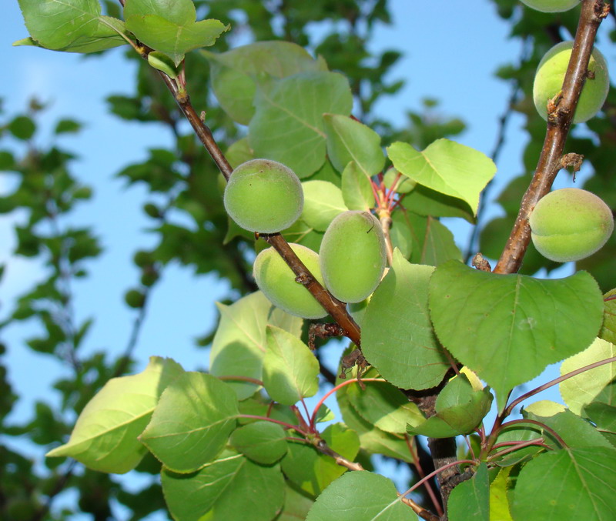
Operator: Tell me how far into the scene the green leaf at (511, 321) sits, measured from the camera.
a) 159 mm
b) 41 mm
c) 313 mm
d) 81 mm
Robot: c
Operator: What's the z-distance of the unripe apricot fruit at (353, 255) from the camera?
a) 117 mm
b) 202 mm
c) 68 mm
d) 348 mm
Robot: d
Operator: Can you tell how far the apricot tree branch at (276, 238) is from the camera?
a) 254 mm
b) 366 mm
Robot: b
